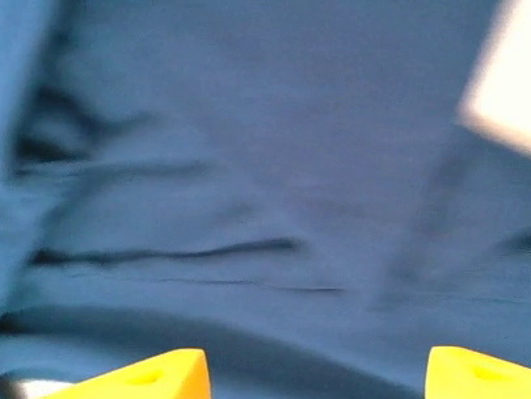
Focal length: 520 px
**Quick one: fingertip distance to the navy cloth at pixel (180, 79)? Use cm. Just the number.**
14.6

